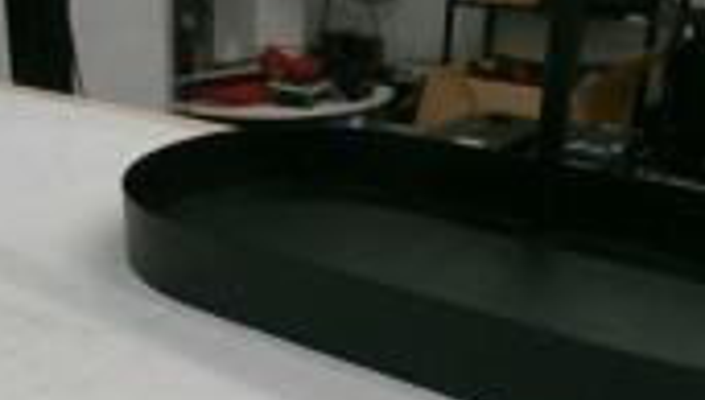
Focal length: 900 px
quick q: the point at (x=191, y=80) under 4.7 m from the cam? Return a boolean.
true
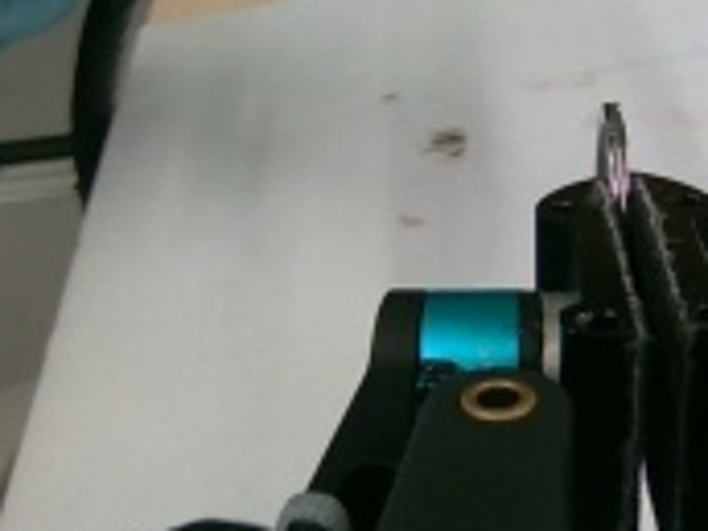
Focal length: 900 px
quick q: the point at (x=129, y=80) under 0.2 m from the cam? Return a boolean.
false
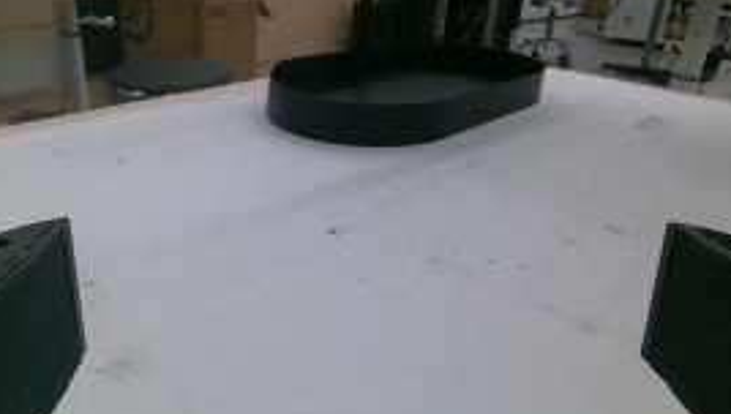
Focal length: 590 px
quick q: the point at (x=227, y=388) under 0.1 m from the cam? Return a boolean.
false
